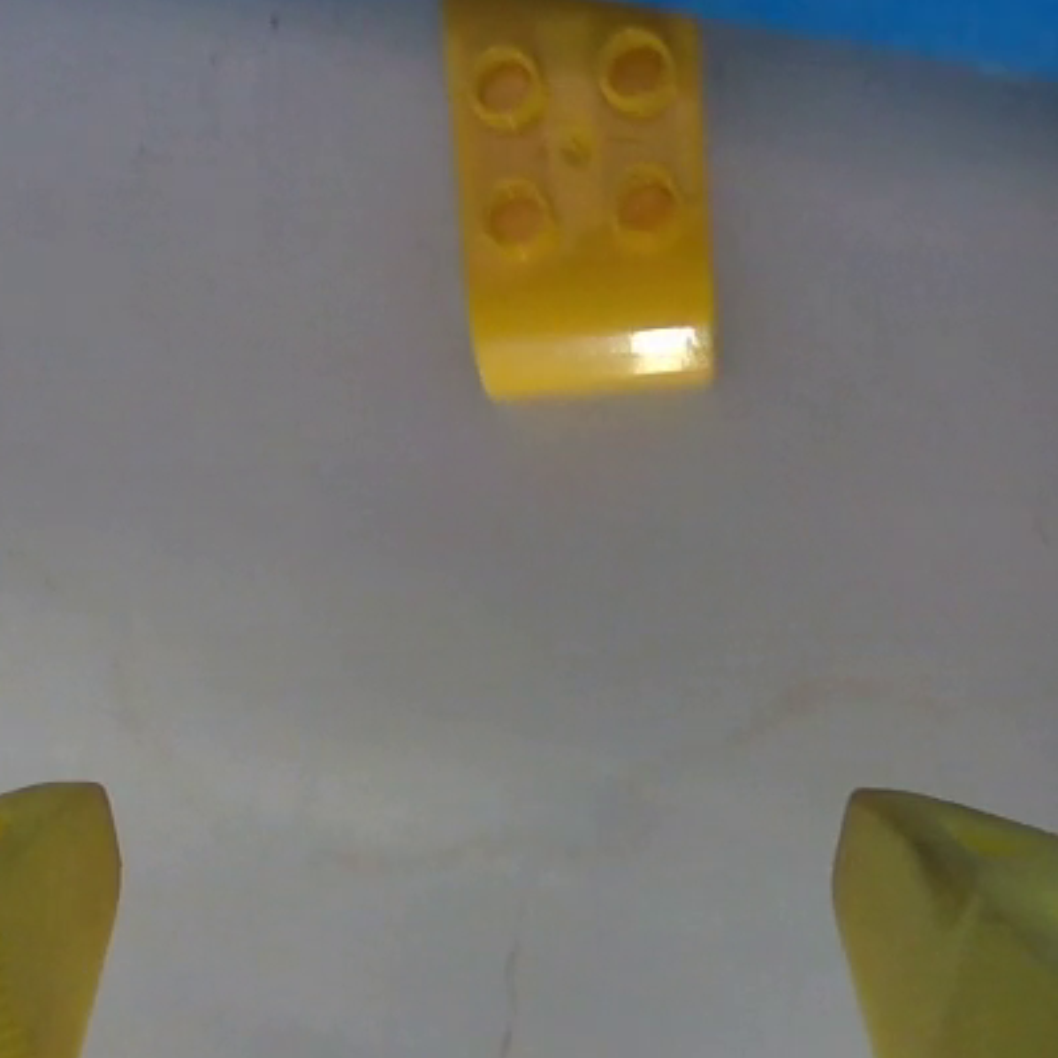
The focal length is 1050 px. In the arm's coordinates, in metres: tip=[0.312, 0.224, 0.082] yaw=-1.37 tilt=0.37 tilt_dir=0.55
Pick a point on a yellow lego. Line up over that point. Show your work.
Yellow lego: pixel (579, 112)
Going straight down, the gripper lands at: (534, 629)
Offset right in the image ≈ 0.007 m
Offset up in the image ≈ 0.073 m
Image right, in the arm's axes = (cos(yaw), sin(yaw)) = (cos(-1.37), sin(-1.37)) = (0.199, -0.980)
Image up, in the arm's axes = (-sin(yaw), cos(yaw)) = (0.980, 0.199)
Move = offset right · image right + offset up · image up = 0.007 · (0.199, -0.980) + 0.073 · (0.980, 0.199) = (0.073, 0.008) m
Goal = tip + move = (0.312, 0.224) + (0.073, 0.008) = (0.385, 0.232) m
Length of the move = √(0.073² + 0.008²) = 0.073 m
Lined up before moving (within 0.02 m)? 0.073 ≥ 0.02, so no
